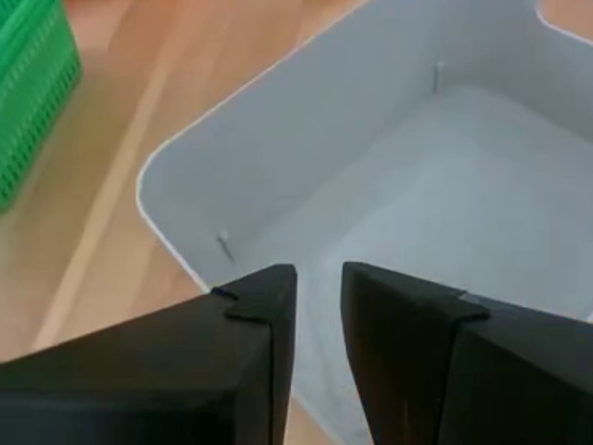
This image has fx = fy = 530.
The loose light grey basket near (458, 183) is located 18 centimeters from the end effector's fingertips.
